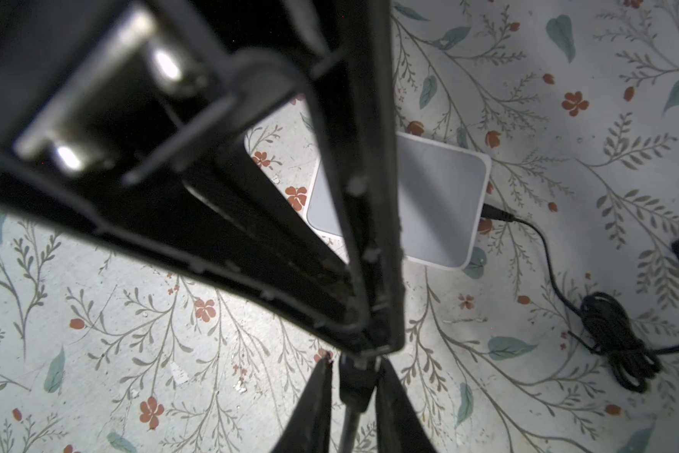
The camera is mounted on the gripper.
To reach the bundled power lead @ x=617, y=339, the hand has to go right.
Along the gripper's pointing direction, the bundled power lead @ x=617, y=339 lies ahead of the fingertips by 0.046 meters.
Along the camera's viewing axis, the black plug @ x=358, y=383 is 0.077 meters out.
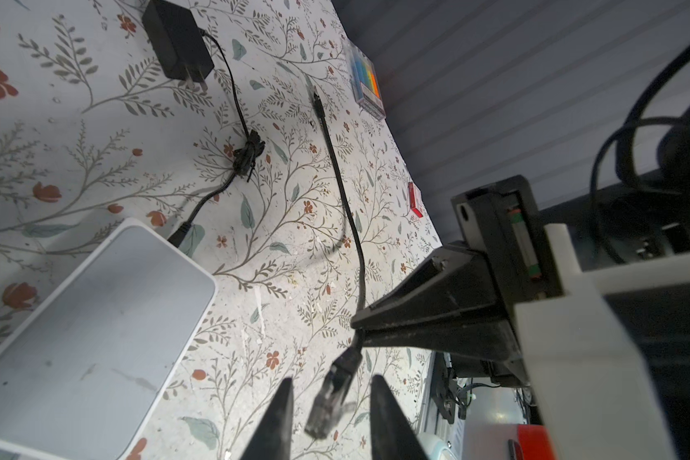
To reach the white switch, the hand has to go left.
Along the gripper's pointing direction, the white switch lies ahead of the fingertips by 0.036 meters.
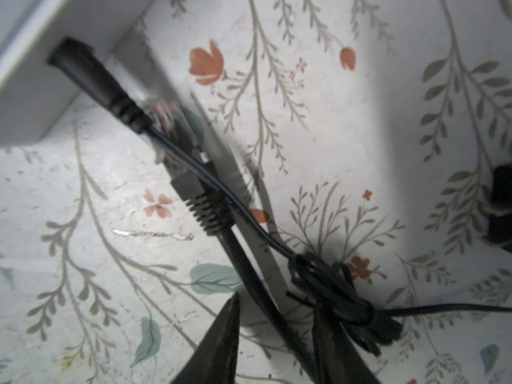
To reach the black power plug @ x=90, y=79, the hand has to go left.
